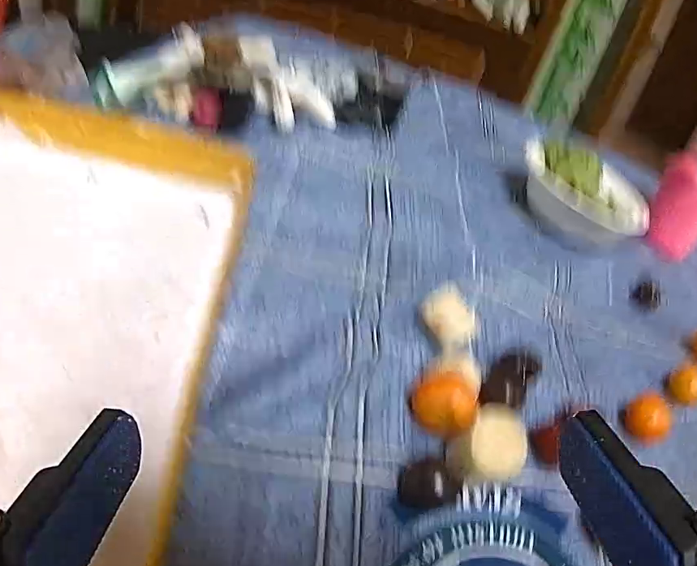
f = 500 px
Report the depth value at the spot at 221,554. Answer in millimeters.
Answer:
176 millimetres
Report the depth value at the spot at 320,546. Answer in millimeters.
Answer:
189 millimetres
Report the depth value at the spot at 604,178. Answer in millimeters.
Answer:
501 millimetres
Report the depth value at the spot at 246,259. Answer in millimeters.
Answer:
316 millimetres
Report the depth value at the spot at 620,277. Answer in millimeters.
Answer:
439 millimetres
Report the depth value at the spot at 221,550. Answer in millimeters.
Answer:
177 millimetres
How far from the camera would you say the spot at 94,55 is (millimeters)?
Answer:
963 millimetres
